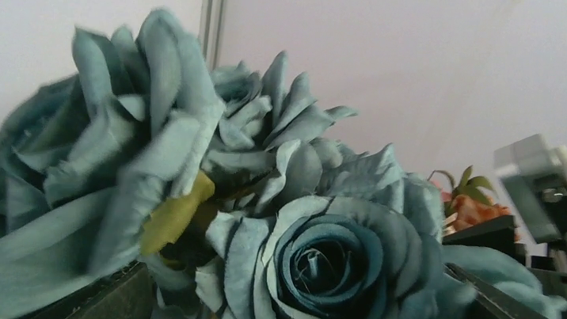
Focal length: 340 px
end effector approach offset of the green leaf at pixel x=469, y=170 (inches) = 7.6
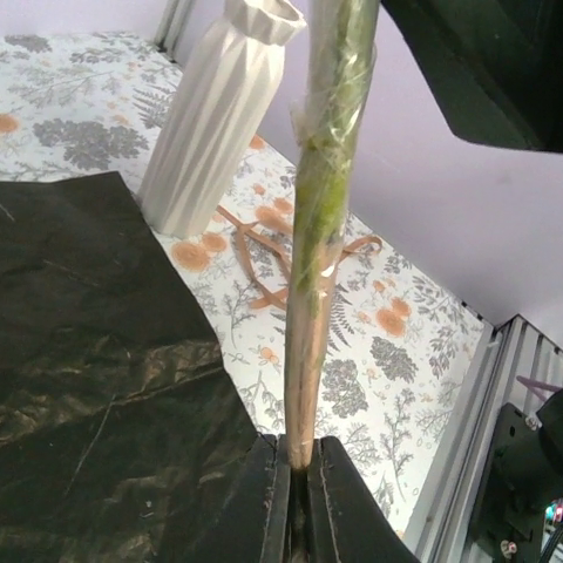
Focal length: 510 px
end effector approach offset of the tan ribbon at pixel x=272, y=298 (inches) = 16.2
